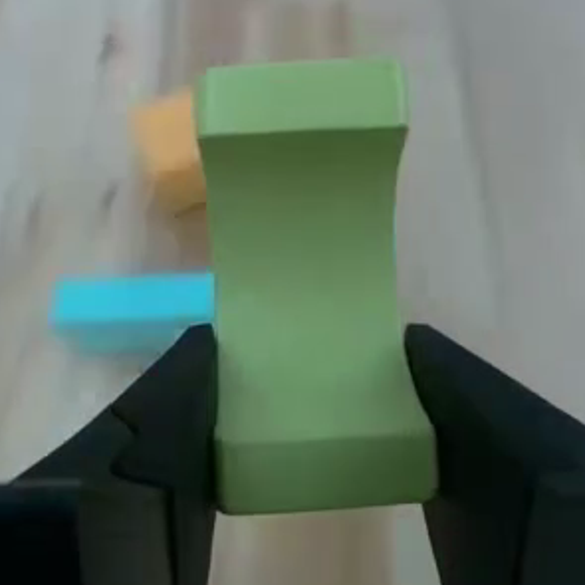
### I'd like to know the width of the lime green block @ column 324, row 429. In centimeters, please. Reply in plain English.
The width across the lime green block @ column 324, row 429 works out to 2.7 cm.

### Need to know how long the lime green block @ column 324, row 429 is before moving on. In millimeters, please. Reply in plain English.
Lengthwise, the lime green block @ column 324, row 429 comes in at around 64 mm.

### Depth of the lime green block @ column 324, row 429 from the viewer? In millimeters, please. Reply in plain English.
In camera coordinates, the lime green block @ column 324, row 429 has a depth of 86 mm.

